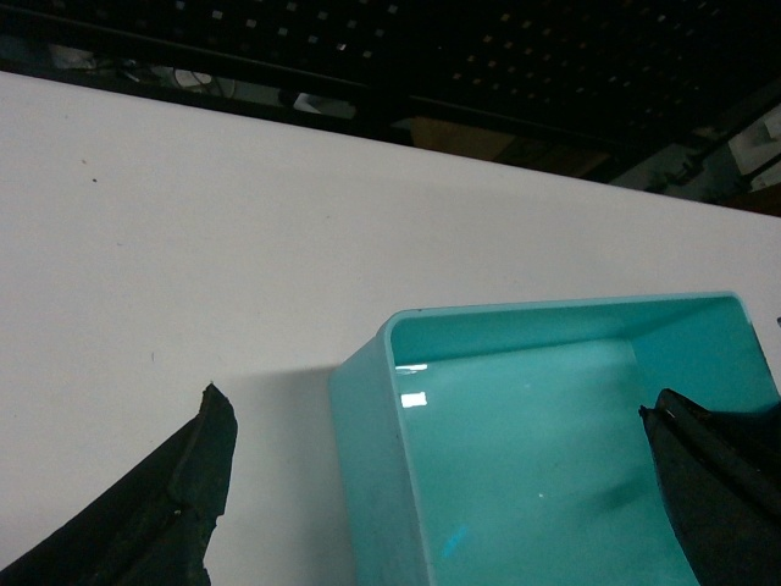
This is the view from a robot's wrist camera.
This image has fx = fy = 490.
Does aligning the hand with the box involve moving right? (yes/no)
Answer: yes
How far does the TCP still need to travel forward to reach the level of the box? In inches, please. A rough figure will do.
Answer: 6
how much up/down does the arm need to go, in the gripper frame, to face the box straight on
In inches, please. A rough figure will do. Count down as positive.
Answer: +8
